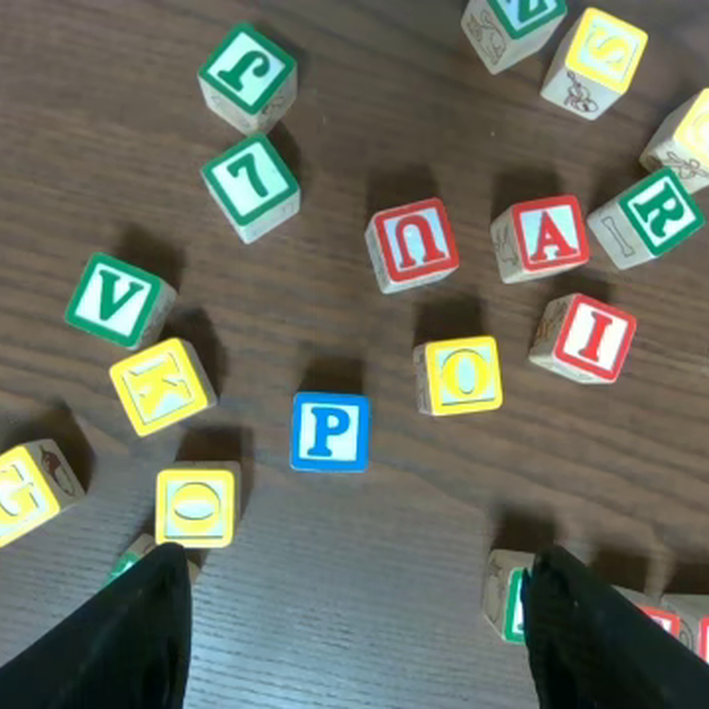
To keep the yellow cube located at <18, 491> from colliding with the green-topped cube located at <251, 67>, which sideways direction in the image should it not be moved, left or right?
right
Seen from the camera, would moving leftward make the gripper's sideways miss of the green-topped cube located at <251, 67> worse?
no
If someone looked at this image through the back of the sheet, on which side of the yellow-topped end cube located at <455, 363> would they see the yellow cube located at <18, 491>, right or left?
right
